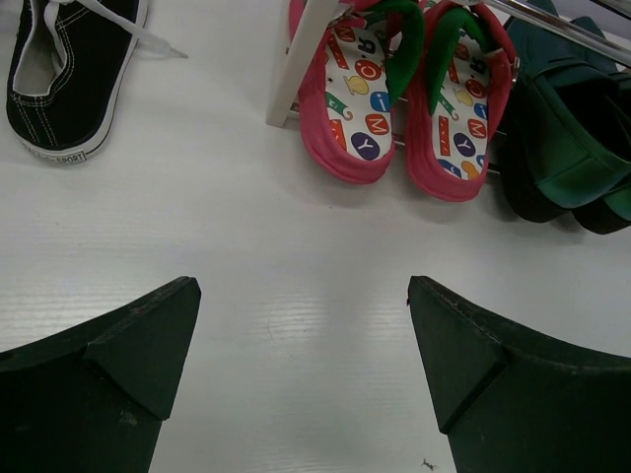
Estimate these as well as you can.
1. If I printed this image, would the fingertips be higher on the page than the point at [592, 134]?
No.
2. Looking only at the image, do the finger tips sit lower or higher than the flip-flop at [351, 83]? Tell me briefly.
In the image, the finger tips appear lower than the flip-flop at [351, 83].
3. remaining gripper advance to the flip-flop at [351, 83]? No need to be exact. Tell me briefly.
Still 24 cm.
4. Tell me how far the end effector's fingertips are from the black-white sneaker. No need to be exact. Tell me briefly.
27 cm in a straight line.
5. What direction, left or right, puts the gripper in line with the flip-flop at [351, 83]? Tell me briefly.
Hmm, right.
